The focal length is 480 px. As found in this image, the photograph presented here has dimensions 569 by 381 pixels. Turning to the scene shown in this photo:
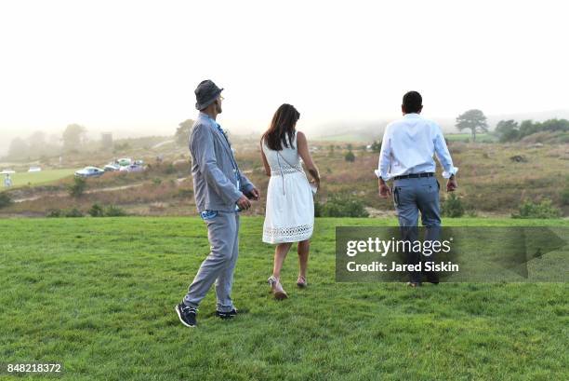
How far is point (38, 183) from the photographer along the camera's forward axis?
51312mm

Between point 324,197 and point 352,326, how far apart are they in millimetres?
30894

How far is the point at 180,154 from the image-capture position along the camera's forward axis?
2975 inches

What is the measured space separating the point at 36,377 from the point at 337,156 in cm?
5417

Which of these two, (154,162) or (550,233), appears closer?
(550,233)

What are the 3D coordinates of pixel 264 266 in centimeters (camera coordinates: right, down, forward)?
(-30, 115, 728)

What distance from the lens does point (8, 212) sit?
3862 cm

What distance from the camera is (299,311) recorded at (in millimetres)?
4992

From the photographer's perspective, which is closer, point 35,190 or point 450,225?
point 450,225

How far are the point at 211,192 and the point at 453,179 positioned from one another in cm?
296

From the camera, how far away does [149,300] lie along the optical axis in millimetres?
5562

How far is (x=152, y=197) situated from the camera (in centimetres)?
4428

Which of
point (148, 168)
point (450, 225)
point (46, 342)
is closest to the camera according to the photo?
point (46, 342)

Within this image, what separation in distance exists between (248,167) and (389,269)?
1848 inches

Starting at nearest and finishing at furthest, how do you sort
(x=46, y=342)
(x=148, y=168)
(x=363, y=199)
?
1. (x=46, y=342)
2. (x=363, y=199)
3. (x=148, y=168)

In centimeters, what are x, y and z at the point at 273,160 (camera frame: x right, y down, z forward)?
(-12, -33, 545)

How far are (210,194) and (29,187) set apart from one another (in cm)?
5164

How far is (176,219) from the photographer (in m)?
14.4

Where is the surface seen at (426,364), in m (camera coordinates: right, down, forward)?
(1.08, 1.33, 3.70)

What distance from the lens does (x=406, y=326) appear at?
445 centimetres

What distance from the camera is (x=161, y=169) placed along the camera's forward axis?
6000 cm

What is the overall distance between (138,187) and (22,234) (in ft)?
127

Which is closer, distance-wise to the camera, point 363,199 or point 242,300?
point 242,300
